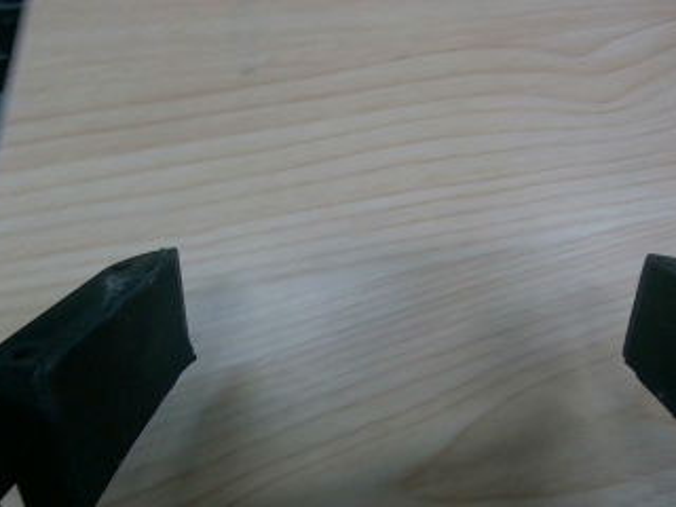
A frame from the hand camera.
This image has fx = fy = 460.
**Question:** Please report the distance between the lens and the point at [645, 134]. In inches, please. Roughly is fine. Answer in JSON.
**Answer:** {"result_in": 6}

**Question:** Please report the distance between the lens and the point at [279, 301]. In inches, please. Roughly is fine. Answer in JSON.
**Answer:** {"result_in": 5}

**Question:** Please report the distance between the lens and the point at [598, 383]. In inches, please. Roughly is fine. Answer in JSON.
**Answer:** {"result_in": 4}

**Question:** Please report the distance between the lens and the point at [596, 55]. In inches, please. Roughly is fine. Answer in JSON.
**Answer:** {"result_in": 6}

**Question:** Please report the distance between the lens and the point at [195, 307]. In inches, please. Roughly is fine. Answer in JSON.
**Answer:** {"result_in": 5}

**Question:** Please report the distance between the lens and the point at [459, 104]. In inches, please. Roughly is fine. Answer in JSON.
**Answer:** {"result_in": 6}

